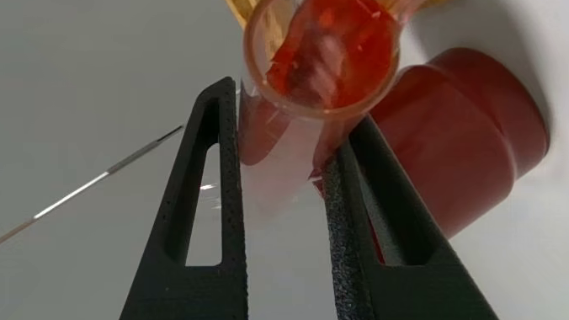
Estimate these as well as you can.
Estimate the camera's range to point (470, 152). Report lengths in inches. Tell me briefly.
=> It's 9.4 inches away.
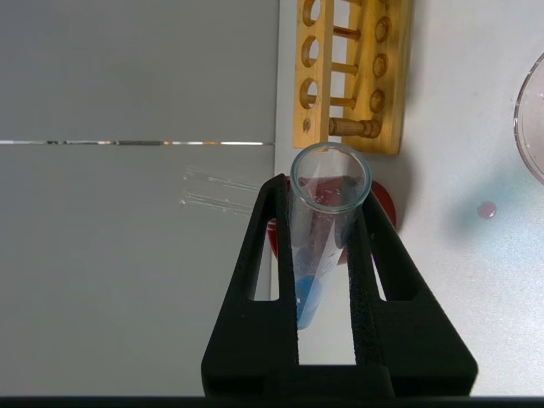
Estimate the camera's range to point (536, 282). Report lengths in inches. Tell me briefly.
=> It's 8.8 inches away.
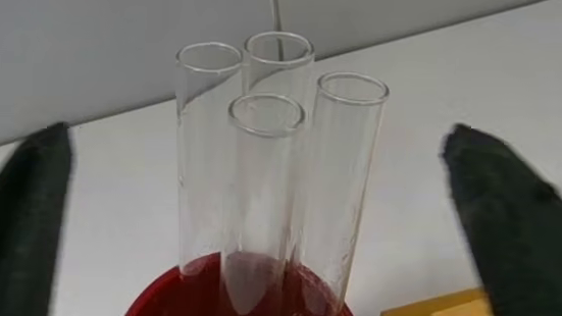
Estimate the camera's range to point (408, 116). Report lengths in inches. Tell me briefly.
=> It's 14.1 inches away.
